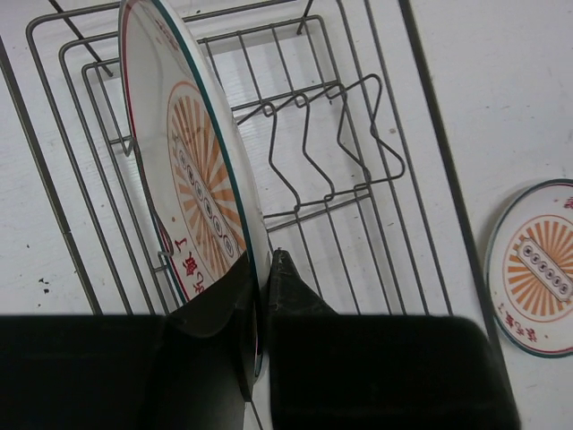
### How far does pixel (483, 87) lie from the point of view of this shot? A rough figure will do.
around 38 centimetres

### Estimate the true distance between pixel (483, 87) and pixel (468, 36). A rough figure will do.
around 6 centimetres

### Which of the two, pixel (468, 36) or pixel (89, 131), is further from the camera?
pixel (468, 36)

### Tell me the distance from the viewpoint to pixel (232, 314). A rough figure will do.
around 8 centimetres

